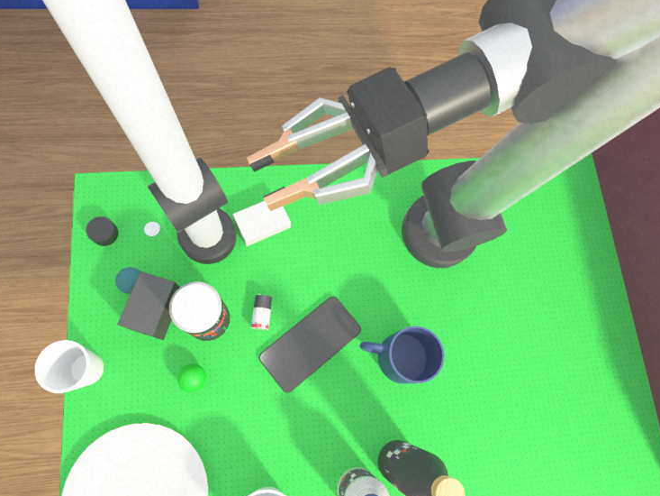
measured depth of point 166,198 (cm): 56.6
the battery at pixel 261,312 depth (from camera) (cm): 72.8
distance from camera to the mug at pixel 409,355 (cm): 75.3
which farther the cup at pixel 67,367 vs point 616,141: point 616,141
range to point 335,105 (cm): 45.8
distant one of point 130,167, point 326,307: point 130,167
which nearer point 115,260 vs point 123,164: point 115,260
